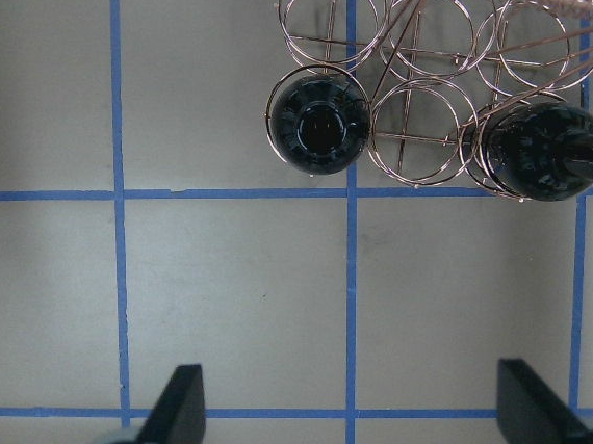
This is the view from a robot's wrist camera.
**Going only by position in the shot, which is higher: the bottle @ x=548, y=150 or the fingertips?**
The bottle @ x=548, y=150

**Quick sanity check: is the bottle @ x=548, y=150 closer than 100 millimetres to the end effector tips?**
No

